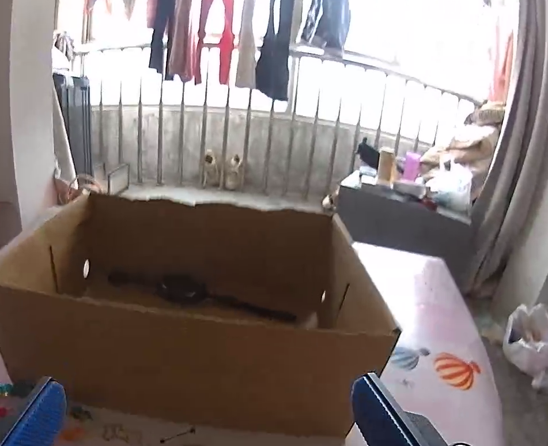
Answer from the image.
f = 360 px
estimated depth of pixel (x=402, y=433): 7.3 centimeters
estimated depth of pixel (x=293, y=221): 45.5 centimeters
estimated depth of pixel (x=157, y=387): 24.9 centimeters
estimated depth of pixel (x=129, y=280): 45.3 centimeters
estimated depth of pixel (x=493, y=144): 144.7 centimeters
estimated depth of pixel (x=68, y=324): 22.3 centimeters
